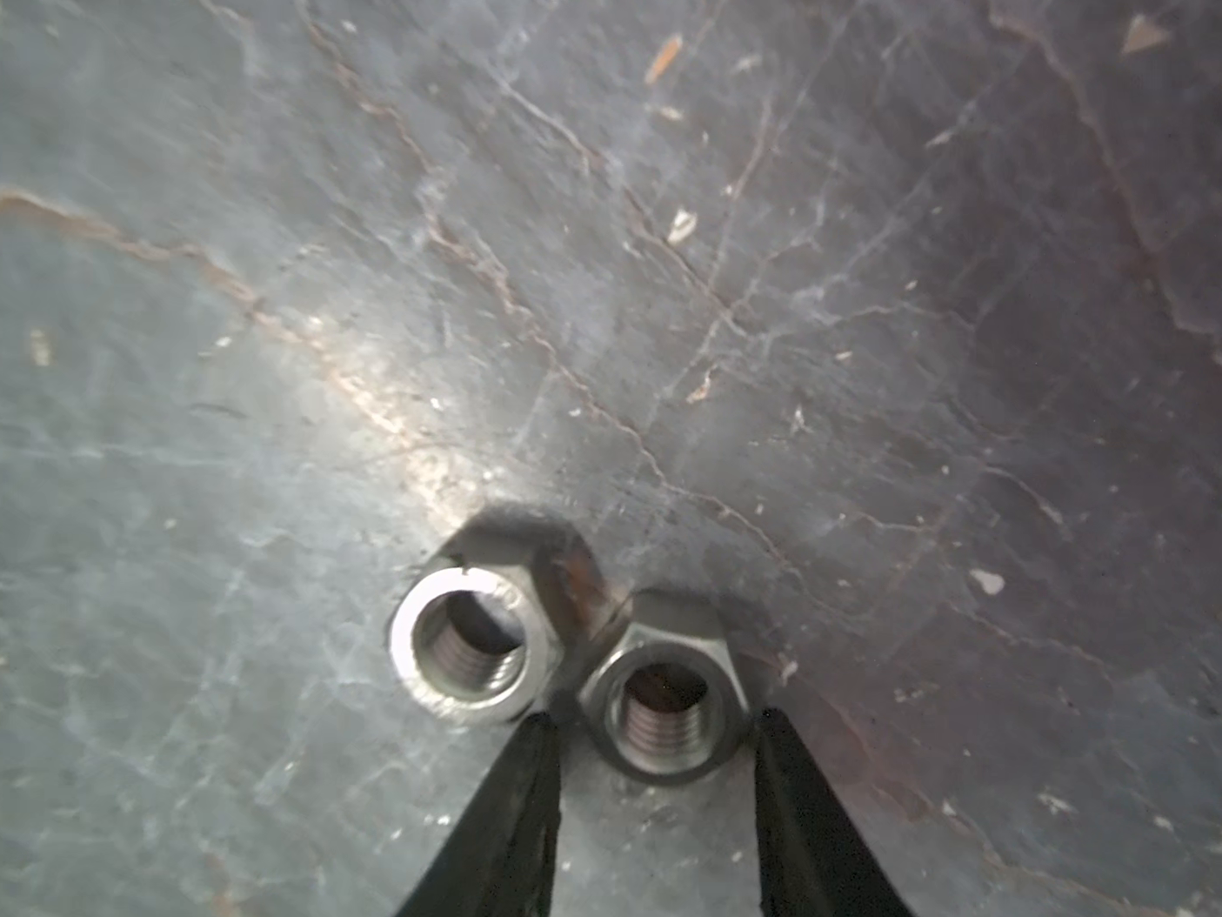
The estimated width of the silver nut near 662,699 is 2.3 centimetres.
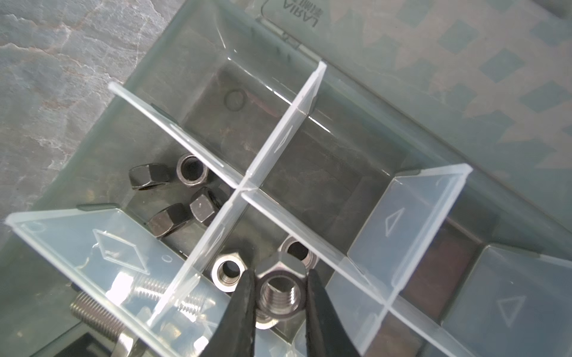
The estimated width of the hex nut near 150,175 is 1.4 centimetres.
